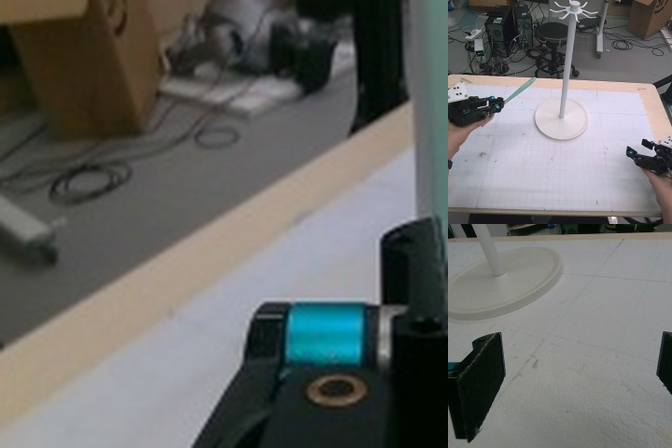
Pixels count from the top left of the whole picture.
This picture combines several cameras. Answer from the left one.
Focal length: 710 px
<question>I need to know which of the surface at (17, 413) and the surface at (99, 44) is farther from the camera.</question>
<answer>The surface at (99, 44).</answer>
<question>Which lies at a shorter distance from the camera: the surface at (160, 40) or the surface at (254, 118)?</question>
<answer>The surface at (254, 118).</answer>
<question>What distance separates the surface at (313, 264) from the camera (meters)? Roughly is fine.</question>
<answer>Approx. 0.5 metres.</answer>
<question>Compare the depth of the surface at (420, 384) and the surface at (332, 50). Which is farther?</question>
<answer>The surface at (332, 50).</answer>
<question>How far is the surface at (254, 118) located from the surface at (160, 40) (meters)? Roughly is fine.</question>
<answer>Approx. 0.6 metres.</answer>
